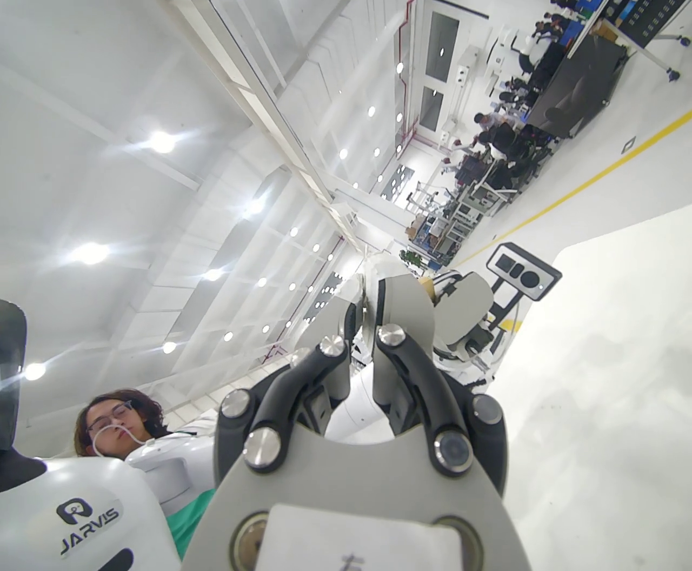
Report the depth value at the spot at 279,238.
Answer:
500 cm.
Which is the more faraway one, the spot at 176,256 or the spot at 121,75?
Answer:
The spot at 176,256.
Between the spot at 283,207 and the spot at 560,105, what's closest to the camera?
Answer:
The spot at 560,105.
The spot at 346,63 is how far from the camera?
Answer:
381 cm.
